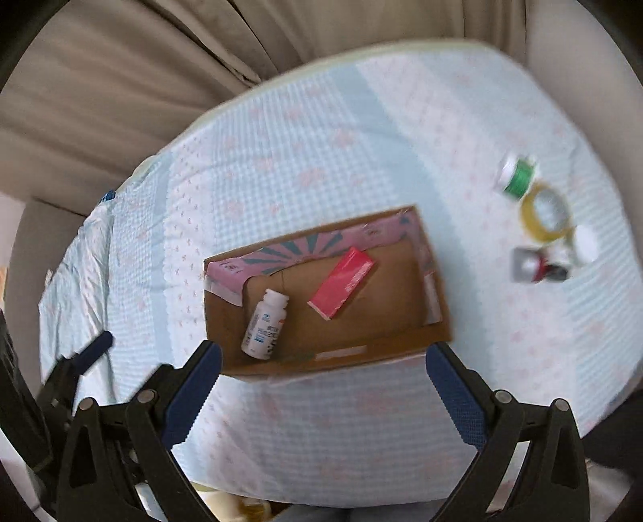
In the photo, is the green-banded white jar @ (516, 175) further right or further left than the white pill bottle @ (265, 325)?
Right
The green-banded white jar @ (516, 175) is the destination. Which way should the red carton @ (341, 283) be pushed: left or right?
Right
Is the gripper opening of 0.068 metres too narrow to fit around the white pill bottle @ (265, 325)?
Nope
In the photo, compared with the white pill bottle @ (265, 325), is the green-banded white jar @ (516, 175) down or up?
Up
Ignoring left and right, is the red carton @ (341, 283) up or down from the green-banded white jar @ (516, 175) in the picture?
Down
